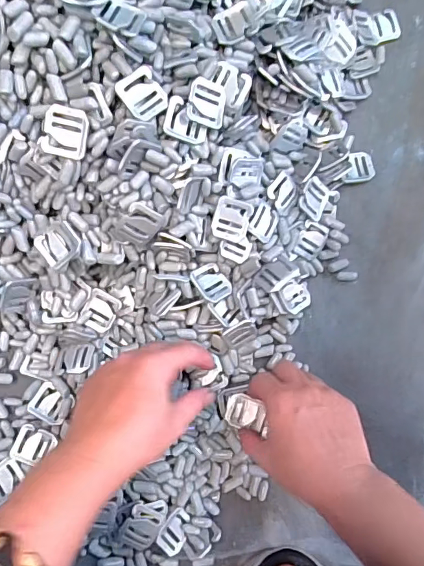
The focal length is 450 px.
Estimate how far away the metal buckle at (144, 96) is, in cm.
34.1
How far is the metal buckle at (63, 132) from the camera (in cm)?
32.8
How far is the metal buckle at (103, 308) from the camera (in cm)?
41.2
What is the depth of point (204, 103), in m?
0.350
